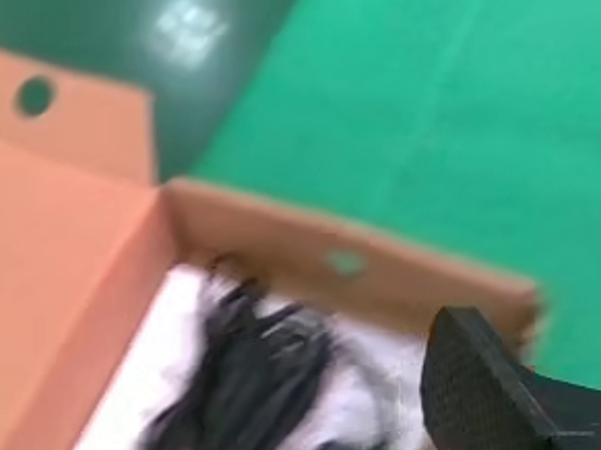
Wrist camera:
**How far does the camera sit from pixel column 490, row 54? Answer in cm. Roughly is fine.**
49 centimetres, roughly.

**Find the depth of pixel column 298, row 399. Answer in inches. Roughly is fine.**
Roughly 16 inches from the viewpoint.

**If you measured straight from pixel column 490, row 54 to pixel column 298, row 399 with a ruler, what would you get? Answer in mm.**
Approximately 207 millimetres.

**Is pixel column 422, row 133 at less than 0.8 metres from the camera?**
yes

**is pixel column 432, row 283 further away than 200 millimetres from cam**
yes

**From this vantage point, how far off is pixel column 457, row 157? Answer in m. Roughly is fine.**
About 0.46 metres.

